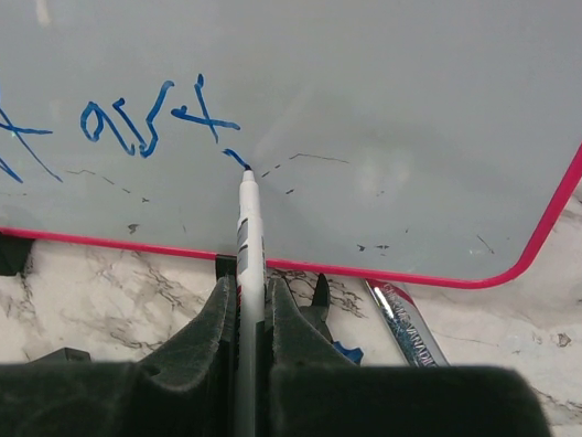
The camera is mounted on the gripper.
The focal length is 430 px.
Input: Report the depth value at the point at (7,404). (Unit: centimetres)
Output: ~3.2 cm.
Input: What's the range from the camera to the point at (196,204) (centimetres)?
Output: ~20.8 cm.
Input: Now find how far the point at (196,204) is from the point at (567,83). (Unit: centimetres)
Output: ~15.3 cm.
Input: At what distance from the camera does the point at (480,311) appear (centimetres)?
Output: ~23.2 cm.
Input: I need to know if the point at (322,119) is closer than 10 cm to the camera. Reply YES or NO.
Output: NO.
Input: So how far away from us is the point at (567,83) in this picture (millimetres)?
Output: ~139 mm.
